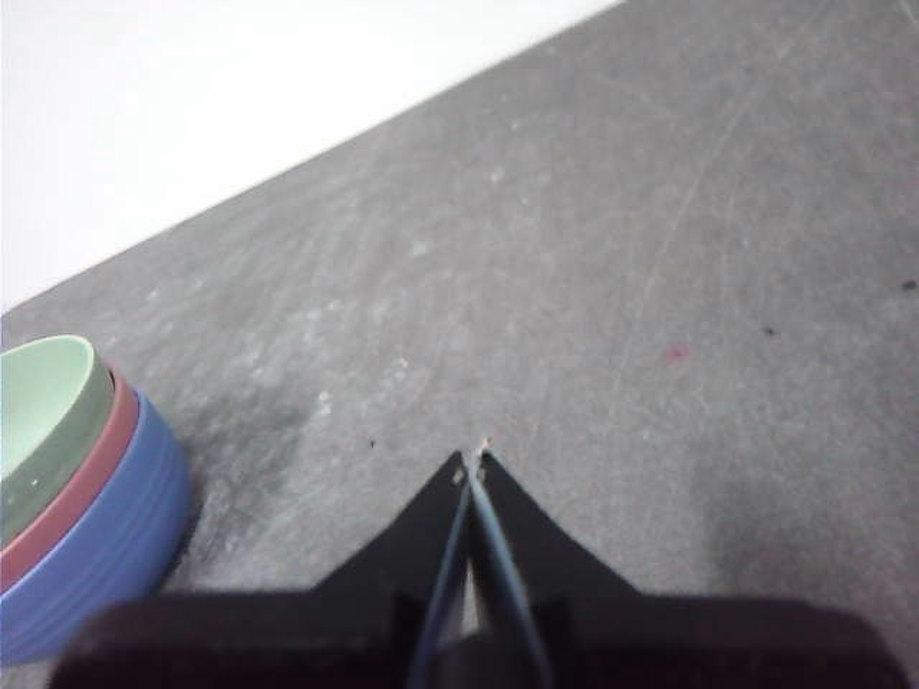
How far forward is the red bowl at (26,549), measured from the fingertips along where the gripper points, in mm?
99 millimetres.
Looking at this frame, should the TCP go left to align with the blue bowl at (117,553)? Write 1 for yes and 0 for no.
1
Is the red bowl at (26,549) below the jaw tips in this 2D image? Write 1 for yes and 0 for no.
1.
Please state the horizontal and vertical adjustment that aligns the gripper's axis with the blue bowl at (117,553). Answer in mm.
Left: 160 millimetres, down: 123 millimetres.
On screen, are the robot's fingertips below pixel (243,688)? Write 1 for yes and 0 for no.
0.
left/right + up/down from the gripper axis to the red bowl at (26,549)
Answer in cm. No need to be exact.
Left: 18 centimetres, down: 10 centimetres.
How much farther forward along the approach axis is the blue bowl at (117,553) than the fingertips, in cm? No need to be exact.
13 centimetres.
